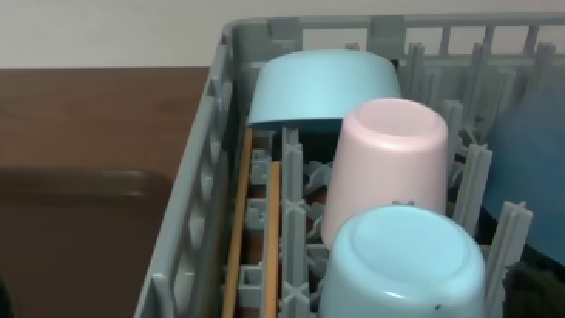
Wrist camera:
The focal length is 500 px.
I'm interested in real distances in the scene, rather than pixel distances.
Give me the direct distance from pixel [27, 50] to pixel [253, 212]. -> Roughly 43.3 cm in a straight line.
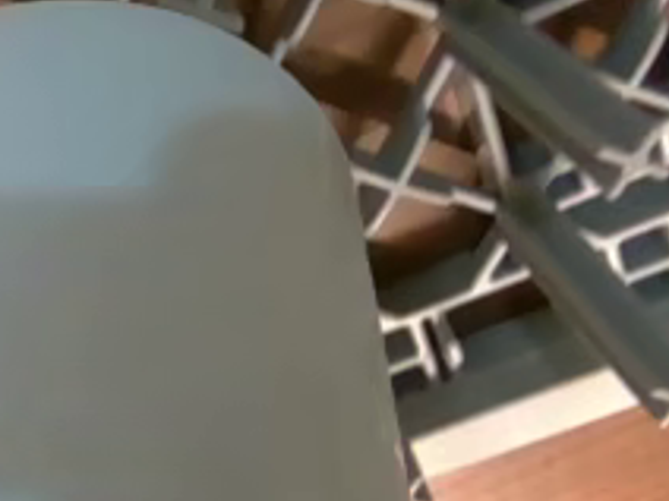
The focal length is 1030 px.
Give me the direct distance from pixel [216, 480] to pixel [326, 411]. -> Roughly 1.4 cm in a straight line.
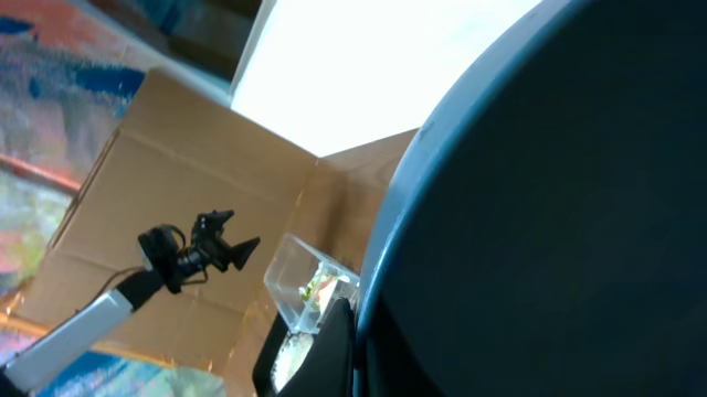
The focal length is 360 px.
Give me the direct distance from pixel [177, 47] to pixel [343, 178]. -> Roughly 62.9 cm in a straight line.
